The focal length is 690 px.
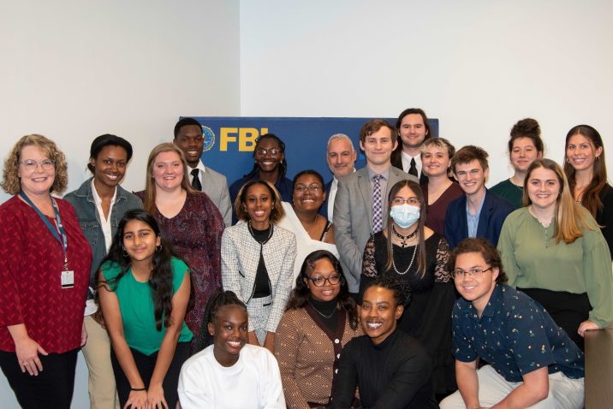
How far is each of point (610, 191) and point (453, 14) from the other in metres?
2.80

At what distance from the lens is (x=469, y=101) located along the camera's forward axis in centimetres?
643

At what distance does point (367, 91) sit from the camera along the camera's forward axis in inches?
268

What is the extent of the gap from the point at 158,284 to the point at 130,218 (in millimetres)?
387

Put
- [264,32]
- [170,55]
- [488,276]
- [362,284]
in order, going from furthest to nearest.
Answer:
[264,32] > [170,55] > [362,284] > [488,276]

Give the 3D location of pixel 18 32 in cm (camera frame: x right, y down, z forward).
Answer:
(-173, -103, 411)

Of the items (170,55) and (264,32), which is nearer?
(170,55)

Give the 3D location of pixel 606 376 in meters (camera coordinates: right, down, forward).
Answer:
(1.27, 0.73, 2.89)

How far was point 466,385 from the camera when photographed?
3.48 meters

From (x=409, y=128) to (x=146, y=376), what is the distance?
262cm

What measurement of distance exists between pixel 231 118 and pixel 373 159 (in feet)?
6.10

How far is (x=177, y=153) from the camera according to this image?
167 inches

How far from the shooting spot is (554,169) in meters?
3.75

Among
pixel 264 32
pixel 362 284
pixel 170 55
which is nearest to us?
pixel 362 284

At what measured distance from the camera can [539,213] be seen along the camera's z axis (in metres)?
3.84

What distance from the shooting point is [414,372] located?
3.37 metres

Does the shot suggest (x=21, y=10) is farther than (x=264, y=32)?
No

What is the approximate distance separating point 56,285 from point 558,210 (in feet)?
8.83

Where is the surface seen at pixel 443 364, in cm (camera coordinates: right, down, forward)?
(78, 90, 387)

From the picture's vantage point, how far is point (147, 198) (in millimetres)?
4230

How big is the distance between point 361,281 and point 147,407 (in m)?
1.36

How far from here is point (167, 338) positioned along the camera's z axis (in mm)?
3664
